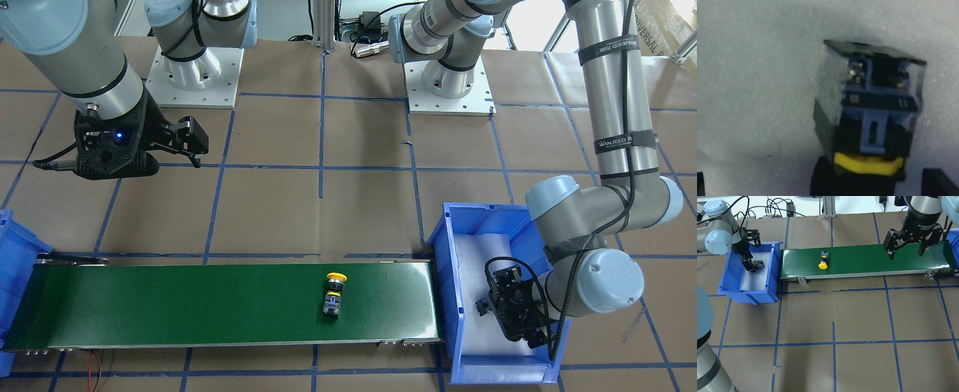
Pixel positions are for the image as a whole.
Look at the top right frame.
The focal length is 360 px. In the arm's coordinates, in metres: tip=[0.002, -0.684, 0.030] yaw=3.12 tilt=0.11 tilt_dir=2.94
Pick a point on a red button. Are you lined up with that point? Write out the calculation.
Red button: at (869, 98)
Spot straight below the gripper: (810, 180)
Offset right in the picture: about 0.014 m
Offset up in the picture: about 0.046 m
Picture right, in the arm's axes = (cos(yaw), sin(yaw)) = (cos(3.12), sin(3.12)) = (-1.000, 0.022)
Picture up, in the arm's axes = (-sin(yaw), cos(yaw)) = (-0.022, -1.000)
Move = offset right * picture right + offset up * picture up = 0.014 * (-1.000, 0.022) + 0.046 * (-0.022, -1.000) = (-0.015, -0.046) m
Target = tip + move = (0.002, -0.684) + (-0.015, -0.046) = (-0.013, -0.730) m
Distance to move = sqrt((-0.015)^2 + (-0.046)^2) = 0.048 m
Lined up (within 0.02 m)? 0.048 >= 0.02, so no
